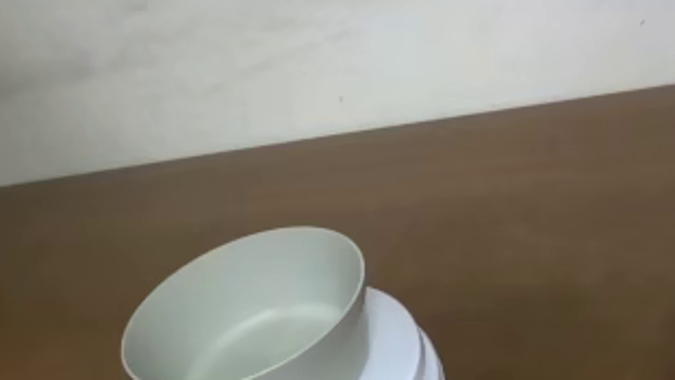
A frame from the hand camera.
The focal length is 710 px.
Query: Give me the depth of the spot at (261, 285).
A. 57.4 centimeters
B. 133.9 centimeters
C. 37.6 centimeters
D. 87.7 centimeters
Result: C
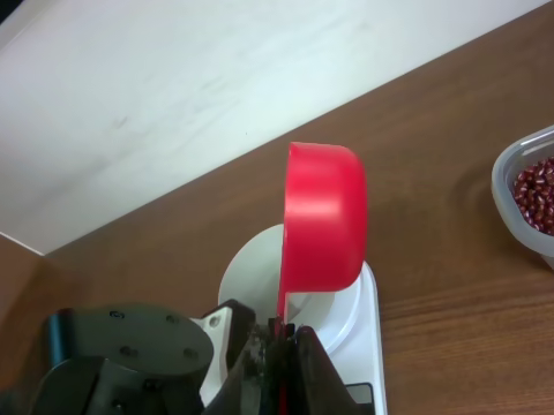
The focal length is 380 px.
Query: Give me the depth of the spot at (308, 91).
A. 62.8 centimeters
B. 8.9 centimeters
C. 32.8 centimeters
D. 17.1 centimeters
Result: A
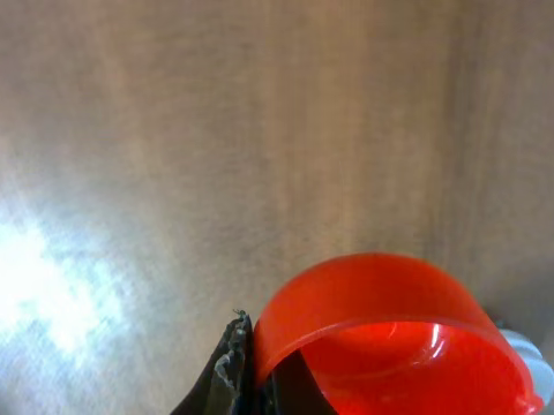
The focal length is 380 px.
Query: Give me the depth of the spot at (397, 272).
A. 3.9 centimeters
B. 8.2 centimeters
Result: B
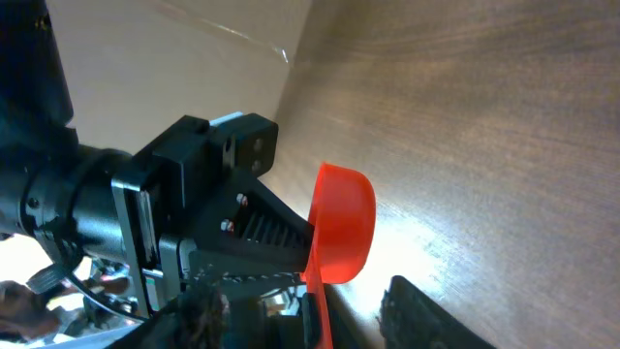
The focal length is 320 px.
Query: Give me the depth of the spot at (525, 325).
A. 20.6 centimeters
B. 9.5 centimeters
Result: A
